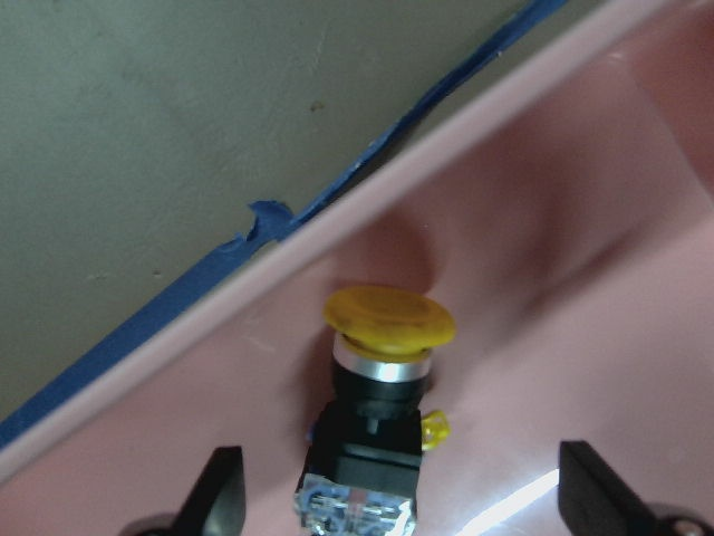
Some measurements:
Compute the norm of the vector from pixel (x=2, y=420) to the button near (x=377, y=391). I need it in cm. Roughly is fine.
~15 centimeters
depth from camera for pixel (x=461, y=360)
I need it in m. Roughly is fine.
~0.17 meters
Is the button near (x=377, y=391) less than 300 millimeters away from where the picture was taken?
yep
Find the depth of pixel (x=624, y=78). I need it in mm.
~151 millimeters
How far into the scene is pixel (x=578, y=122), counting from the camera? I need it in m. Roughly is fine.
~0.15 meters
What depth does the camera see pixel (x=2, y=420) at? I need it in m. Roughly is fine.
~0.19 meters
